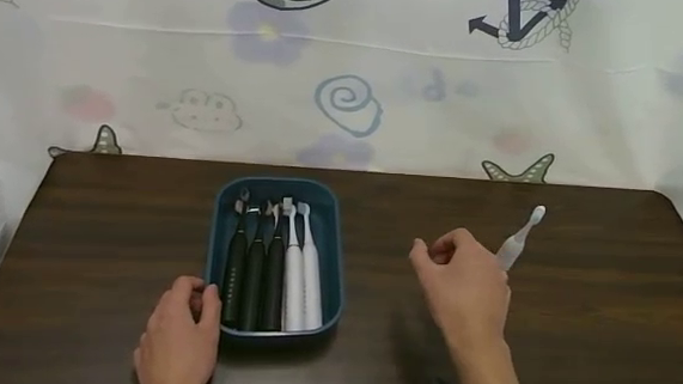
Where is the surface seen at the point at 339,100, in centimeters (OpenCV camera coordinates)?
(-0.3, -14.5, 80.8)

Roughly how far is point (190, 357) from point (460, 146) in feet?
1.71

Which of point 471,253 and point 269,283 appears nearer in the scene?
point 471,253

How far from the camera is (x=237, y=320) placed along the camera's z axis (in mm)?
688

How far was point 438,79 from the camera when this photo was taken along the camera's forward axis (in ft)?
2.55

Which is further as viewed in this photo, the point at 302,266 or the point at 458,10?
the point at 302,266

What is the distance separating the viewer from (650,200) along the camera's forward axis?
1007mm

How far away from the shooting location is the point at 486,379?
536mm

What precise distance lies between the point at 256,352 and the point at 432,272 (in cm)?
25.1

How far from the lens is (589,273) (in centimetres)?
90.8

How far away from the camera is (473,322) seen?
567mm

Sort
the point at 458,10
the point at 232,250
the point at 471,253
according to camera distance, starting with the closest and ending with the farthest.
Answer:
the point at 471,253 → the point at 458,10 → the point at 232,250

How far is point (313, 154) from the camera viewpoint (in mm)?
911

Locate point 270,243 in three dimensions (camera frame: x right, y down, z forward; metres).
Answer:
(-0.092, 0.074, 0.773)

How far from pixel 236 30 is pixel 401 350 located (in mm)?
483

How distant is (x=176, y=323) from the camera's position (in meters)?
0.62

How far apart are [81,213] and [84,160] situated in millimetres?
104

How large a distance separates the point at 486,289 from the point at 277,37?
41.6 centimetres

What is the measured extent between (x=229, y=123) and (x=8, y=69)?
28.3cm

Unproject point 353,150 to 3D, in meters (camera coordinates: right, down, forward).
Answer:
(0.020, -0.073, 0.908)

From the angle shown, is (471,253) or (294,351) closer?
(471,253)

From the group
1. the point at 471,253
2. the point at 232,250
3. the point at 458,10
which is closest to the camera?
the point at 471,253

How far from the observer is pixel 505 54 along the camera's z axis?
28.84 inches
